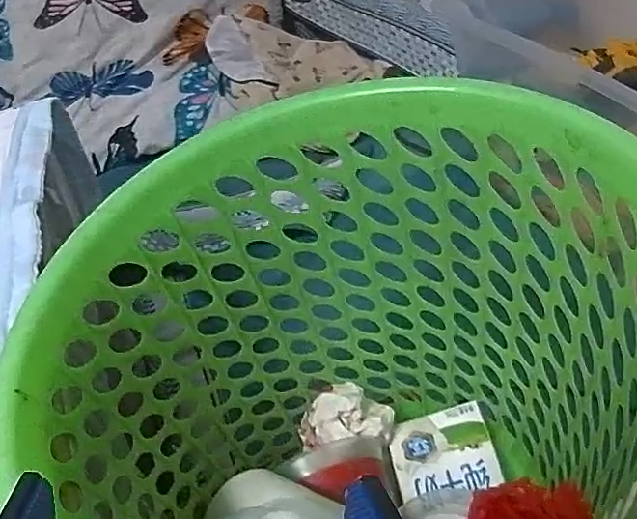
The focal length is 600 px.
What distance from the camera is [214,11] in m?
1.081

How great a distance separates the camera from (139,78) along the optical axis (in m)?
1.034

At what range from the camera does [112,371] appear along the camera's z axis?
0.806 feet

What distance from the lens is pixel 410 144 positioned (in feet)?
0.941

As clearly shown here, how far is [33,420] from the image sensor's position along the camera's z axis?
0.609 ft

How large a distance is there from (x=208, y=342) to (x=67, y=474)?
0.430 feet

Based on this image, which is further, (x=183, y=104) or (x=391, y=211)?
(x=183, y=104)

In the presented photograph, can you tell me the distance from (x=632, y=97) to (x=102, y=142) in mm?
857

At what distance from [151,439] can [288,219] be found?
13.1cm

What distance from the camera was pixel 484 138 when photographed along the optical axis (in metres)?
0.268

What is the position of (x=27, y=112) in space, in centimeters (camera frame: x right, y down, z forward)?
(-25.5, -14.0, 48.2)

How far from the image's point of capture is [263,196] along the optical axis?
0.979 ft

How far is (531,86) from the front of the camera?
61.1 cm

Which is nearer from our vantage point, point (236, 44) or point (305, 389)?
point (305, 389)

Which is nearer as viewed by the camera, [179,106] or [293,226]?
[293,226]

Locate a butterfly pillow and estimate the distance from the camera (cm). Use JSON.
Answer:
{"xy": [137, 49], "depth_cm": 104.2}

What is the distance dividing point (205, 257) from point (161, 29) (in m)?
0.905

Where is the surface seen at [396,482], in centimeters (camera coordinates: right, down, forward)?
(5.1, 13.3, 34.3)
